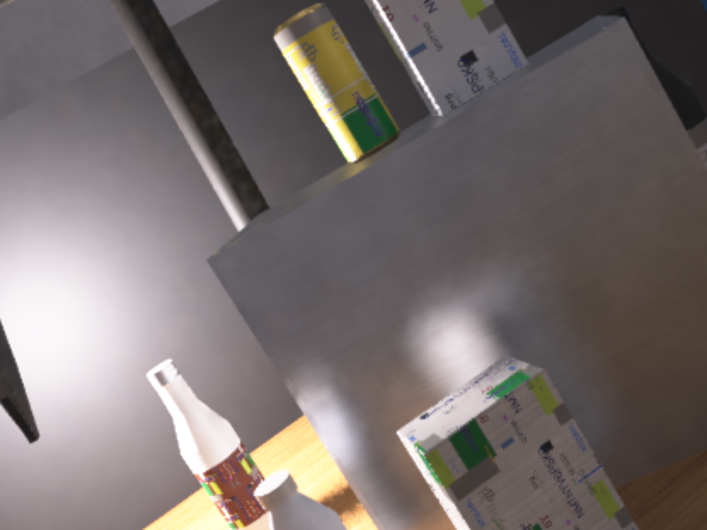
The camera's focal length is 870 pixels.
1. Let me know the depth of pixel (x=523, y=433). Tell me briefly.
22.4 in or so.
2. Estimate how far from the lens pixel (x=103, y=447) is. Tell me briefly.
Depth: 48.7 in.
3. Of pixel (x=341, y=411) and pixel (x=99, y=529), which is a longer way from the camera? Tell me briefly.
Pixel (x=99, y=529), it's more distant.
